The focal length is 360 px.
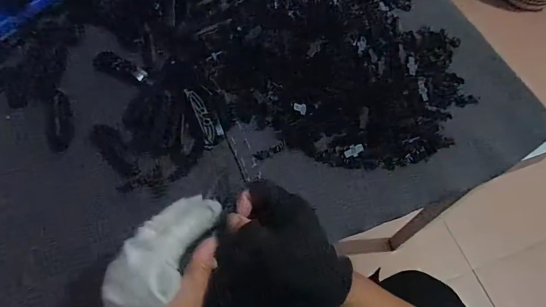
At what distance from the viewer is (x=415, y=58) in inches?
18.53

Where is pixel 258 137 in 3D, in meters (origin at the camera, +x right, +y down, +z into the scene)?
(-0.018, -0.019, 0.441)

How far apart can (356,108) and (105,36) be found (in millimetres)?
352

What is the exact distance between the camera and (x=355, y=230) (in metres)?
0.379

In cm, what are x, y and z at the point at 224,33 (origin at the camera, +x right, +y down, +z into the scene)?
(-6.6, -16.2, 49.5)

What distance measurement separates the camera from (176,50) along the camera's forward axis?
48.6cm

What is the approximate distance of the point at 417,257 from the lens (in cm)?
99.2

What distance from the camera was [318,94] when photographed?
44.5 cm

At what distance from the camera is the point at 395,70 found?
0.458 metres

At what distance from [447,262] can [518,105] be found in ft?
1.952

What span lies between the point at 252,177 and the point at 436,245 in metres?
0.731

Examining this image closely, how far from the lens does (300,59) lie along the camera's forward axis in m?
0.454

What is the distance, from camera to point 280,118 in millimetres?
446

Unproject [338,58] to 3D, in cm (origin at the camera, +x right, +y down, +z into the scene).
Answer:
(8.0, -11.7, 45.0)

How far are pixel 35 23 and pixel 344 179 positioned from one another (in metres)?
0.461

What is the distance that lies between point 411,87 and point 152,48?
345 mm

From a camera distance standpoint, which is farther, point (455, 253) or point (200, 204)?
point (455, 253)

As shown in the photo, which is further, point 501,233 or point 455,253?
point 455,253

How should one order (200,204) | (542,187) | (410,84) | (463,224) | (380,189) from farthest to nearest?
1. (463,224)
2. (542,187)
3. (410,84)
4. (380,189)
5. (200,204)

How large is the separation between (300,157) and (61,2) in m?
0.401

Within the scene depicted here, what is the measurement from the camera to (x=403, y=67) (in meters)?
0.462

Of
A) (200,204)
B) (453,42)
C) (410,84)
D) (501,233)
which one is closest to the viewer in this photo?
(200,204)

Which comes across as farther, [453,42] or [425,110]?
[453,42]
